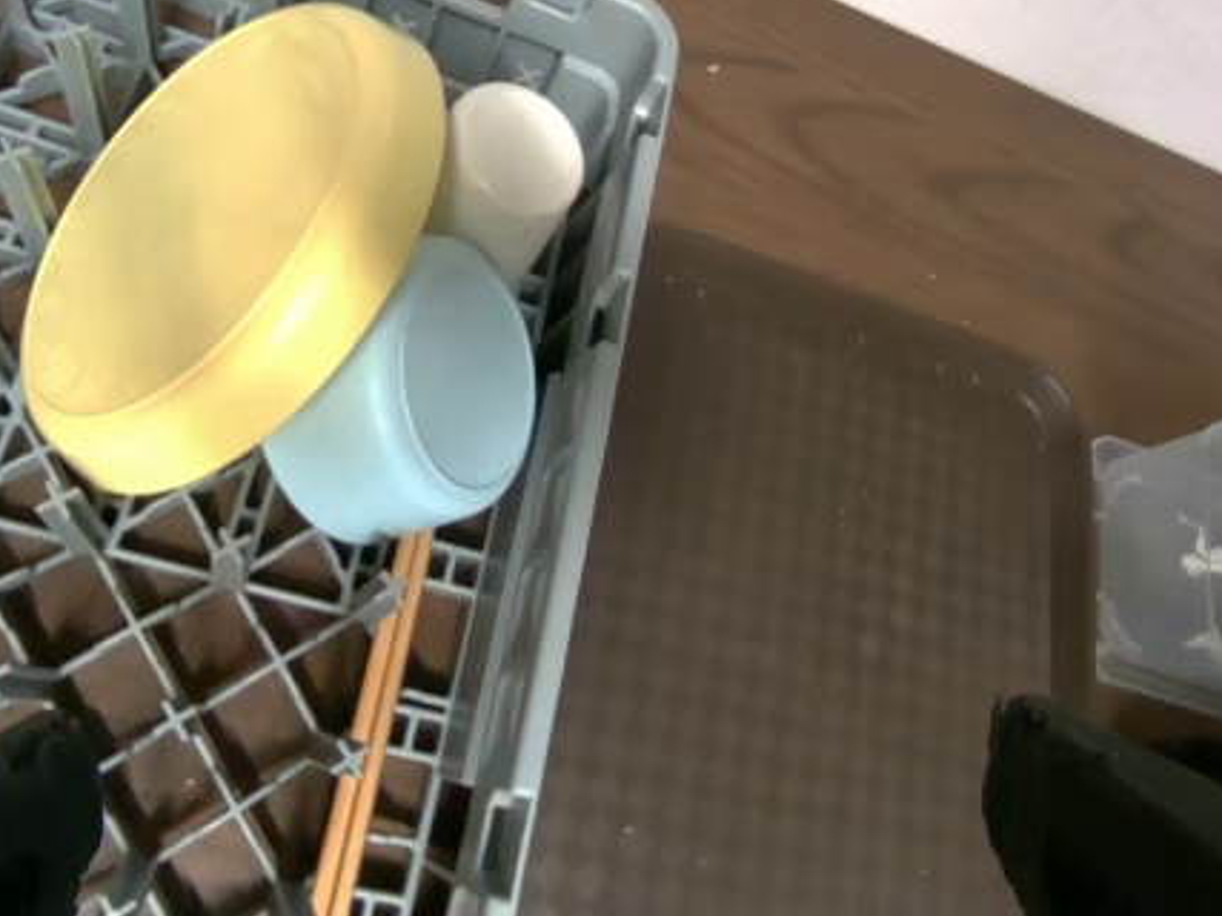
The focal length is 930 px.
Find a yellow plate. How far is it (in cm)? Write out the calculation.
Pixel: (241, 224)
Opposite edges: (70, 460), (392, 29)
Size in pixels = √((392 − 70)² + (460 − 29)²) = 538 px
Physical size ≈ 16.4 cm
Distance from the camera = focal length × physical size / size in pixels = 930 × 16.4 / 538 = 28.3 cm
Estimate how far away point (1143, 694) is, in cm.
48.6
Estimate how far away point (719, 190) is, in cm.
50.5
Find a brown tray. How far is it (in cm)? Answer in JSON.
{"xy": [839, 582], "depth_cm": 45.6}
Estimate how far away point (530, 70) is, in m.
0.421
